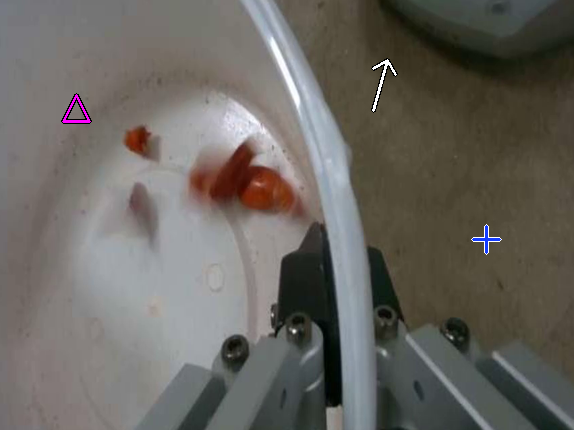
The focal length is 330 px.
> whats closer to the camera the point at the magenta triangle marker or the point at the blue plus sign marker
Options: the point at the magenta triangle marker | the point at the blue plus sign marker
the point at the magenta triangle marker
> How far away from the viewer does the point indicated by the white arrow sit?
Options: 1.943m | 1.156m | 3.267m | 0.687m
0.687m
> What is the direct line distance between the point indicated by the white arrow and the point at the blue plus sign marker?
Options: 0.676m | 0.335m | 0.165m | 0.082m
0.335m
